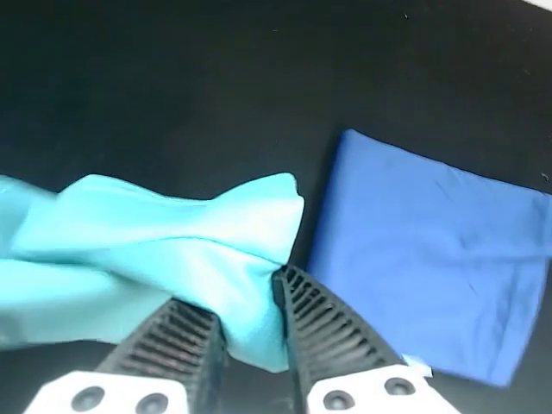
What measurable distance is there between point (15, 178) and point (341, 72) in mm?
261

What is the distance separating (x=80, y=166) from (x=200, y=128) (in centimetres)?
9.1

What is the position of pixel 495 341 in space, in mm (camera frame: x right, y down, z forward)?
(174, 109, 305)

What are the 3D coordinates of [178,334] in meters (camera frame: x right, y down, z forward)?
(-0.022, 0.032, 0.094)

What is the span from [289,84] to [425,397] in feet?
0.909

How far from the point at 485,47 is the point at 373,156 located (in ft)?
0.497

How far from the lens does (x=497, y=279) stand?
0.316 meters

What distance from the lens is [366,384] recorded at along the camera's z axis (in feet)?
0.250

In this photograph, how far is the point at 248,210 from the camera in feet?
0.401

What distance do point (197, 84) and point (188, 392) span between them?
265 millimetres

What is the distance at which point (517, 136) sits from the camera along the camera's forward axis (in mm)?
340

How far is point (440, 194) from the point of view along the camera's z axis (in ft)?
1.028

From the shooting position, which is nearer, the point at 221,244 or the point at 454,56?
the point at 221,244

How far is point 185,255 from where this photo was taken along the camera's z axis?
112 mm

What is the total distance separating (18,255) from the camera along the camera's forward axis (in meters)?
0.121

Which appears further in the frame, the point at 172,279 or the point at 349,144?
the point at 349,144

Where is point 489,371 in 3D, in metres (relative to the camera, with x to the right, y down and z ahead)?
(0.167, 0.131, 0.302)

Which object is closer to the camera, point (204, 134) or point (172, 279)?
point (172, 279)

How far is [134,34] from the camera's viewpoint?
0.307 metres

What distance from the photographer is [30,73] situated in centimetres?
29.3

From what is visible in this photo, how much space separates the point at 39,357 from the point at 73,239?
201 mm
